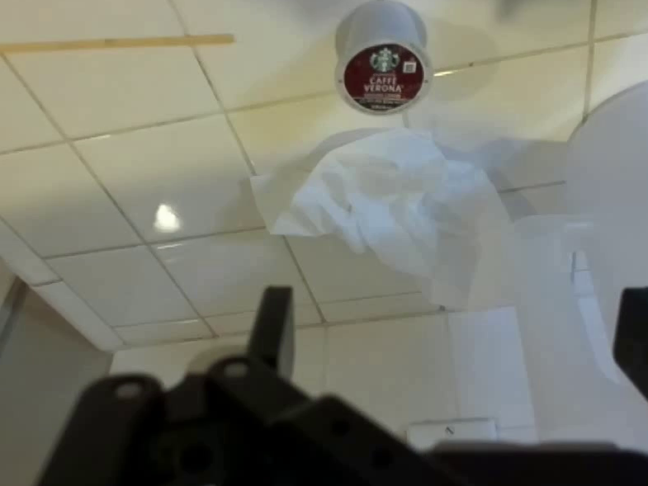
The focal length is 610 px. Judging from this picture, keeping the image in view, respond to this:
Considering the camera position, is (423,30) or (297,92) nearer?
(423,30)

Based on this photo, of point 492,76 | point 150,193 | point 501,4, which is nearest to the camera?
point 501,4

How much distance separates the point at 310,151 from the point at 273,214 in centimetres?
6.1

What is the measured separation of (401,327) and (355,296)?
2.19 inches

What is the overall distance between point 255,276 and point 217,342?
114mm

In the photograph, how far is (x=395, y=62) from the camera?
30.0 centimetres

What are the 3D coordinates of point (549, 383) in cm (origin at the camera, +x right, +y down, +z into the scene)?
(10.4, 6.5, 27.5)

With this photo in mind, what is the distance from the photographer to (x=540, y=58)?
0.35 m

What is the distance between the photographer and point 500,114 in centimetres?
37.7

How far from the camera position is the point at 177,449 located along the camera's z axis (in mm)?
112

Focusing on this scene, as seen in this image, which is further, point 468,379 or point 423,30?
point 468,379

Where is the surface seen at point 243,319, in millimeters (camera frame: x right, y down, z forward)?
(-75, 72, 571)

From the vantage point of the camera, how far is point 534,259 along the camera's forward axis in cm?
31.9

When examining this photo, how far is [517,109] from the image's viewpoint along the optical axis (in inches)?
14.75

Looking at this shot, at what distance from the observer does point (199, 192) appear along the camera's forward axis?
0.44 metres

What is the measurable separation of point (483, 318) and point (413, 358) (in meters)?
0.07

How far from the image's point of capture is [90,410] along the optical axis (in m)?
0.10

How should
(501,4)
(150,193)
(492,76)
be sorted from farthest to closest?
(150,193) > (492,76) > (501,4)

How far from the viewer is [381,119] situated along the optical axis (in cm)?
38.3

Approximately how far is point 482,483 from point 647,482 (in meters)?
0.03

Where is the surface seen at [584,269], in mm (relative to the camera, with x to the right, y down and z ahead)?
(143, 15, 328)

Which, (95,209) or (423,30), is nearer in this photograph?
(423,30)

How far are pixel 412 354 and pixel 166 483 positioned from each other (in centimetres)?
44.0
